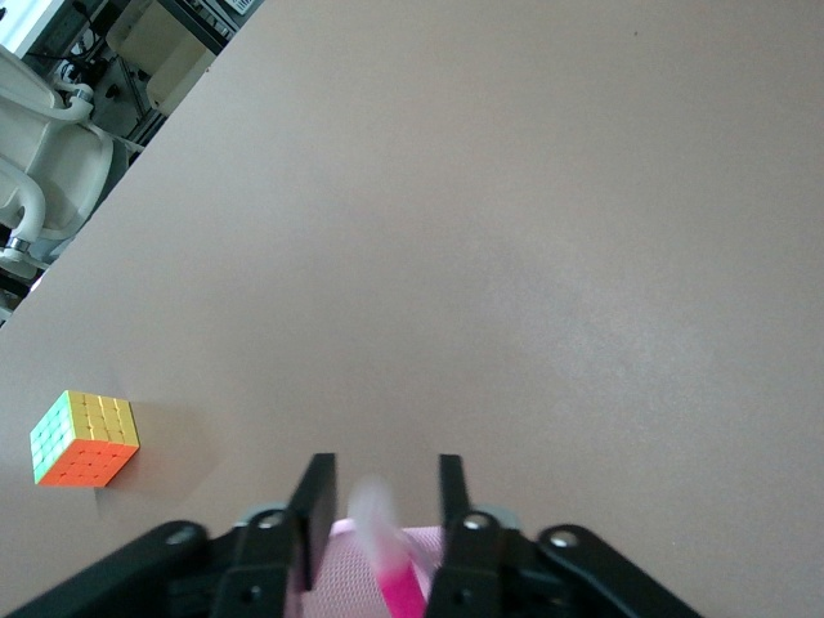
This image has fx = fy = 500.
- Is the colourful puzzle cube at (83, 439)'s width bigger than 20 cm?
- No.
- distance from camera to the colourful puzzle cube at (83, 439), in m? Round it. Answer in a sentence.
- The colourful puzzle cube at (83, 439) appears at a camera distance of 0.42 m.
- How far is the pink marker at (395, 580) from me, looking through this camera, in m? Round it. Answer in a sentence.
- The camera sees the pink marker at (395, 580) at a depth of 0.19 m.
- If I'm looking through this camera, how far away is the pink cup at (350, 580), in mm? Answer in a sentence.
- Measured from the camera, the pink cup at (350, 580) is 210 mm away.
